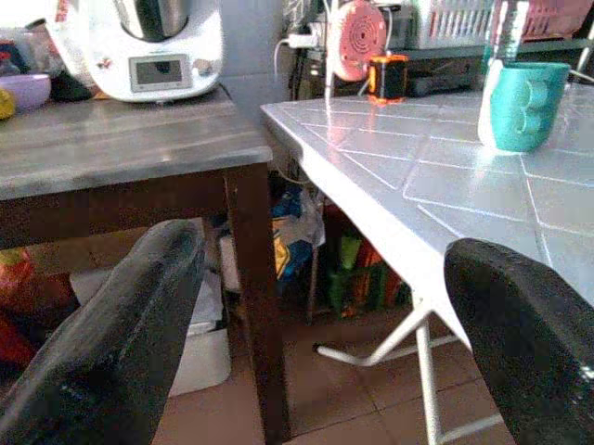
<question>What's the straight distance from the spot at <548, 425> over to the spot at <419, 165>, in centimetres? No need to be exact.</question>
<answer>38 centimetres</answer>
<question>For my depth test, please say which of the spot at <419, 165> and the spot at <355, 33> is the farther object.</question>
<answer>the spot at <355, 33></answer>
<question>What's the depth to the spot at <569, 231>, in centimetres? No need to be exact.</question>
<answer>28 centimetres</answer>
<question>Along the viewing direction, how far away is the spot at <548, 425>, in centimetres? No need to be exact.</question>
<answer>7 centimetres</answer>
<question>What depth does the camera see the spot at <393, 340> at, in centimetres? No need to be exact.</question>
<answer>74 centimetres</answer>
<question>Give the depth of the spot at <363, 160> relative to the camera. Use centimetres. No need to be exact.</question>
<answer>44 centimetres</answer>
